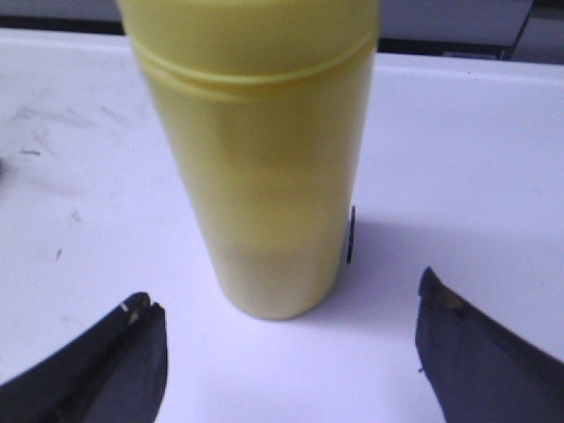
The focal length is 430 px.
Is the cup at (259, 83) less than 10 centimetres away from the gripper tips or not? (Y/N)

Y

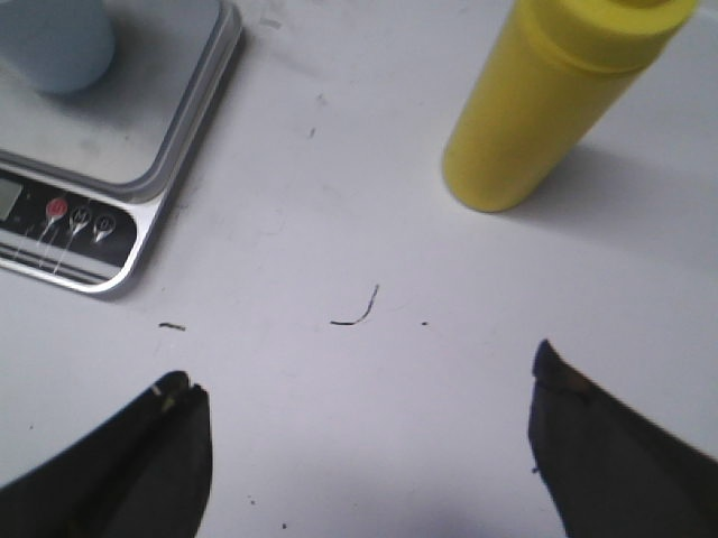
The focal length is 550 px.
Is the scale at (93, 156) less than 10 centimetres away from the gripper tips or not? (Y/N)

N

